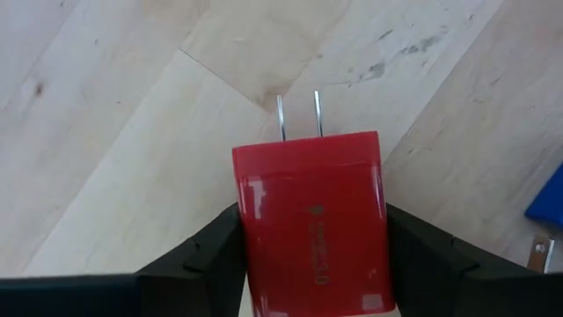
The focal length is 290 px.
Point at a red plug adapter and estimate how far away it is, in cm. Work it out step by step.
Position in the image: (310, 231)
Edges: (246, 236), (386, 221)
Size in pixels = sqrt((386 - 246)^2 + (236 - 221)^2) = 141 px
Actual size ≈ 4.3 cm
Distance from the camera = focal length * actual size / size in pixels = 290 * 4.3 / 141 = 8.8 cm
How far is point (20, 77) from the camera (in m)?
0.118
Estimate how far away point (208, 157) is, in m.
0.114
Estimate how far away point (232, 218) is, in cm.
8.9
